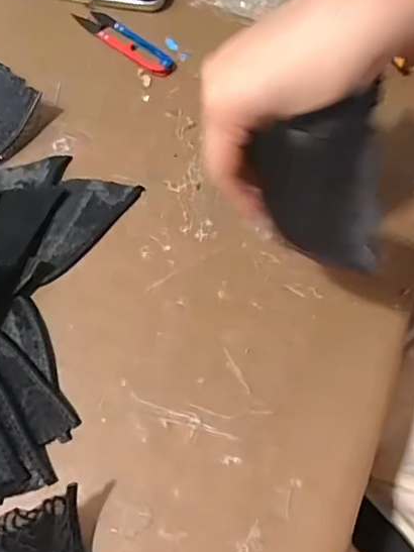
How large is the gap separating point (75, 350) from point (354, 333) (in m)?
0.180

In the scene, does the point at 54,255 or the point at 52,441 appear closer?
the point at 52,441

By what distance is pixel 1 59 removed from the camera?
0.471 metres

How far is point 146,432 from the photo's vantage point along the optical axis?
0.344 meters

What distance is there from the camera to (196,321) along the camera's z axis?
14.91 inches

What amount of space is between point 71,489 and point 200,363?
4.36 inches

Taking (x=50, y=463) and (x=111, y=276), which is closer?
(x=50, y=463)

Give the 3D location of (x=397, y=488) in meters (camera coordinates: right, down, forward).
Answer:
(0.139, 0.156, 0.451)

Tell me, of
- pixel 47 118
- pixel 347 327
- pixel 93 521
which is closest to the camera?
pixel 93 521

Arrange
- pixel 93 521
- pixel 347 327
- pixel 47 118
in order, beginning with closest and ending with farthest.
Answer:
pixel 93 521 → pixel 347 327 → pixel 47 118

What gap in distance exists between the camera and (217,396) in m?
0.357

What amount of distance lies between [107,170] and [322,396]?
0.223 metres

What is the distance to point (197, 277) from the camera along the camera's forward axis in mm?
390

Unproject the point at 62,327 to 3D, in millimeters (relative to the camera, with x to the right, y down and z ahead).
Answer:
(-96, 33, 368)

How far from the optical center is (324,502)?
12.98 inches

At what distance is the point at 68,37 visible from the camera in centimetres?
49.3

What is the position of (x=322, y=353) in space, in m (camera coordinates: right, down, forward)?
(0.072, 0.048, 0.371)

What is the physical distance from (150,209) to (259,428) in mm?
169

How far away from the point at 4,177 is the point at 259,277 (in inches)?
8.02

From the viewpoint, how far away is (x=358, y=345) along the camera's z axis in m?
0.373

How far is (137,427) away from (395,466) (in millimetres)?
230

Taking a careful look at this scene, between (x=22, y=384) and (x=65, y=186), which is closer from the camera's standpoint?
(x=22, y=384)

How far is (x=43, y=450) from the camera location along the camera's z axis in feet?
1.093
